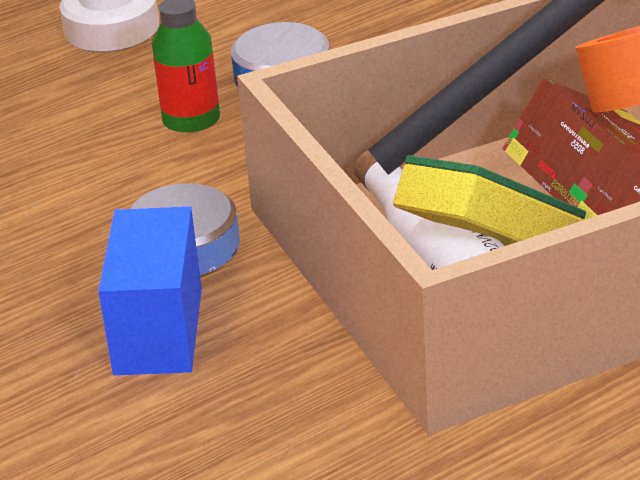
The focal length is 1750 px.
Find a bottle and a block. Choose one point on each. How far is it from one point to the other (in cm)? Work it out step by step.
Bottle: at (184, 69), depth ≈ 143.4 cm
Block: at (151, 291), depth ≈ 117.1 cm
Offset across the image ≈ 17.4 cm
Depth offset = 143.4 − 117.1 = 26.3 cm
Straight-line distance = √(offset across the image² + depth offset²) = √(17.4² + 26.3²) = 31.5 cm
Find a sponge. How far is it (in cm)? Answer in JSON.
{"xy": [479, 200], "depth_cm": 116.0}
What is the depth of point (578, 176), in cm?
124.5
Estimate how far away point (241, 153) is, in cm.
143.7
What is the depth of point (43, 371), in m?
1.223
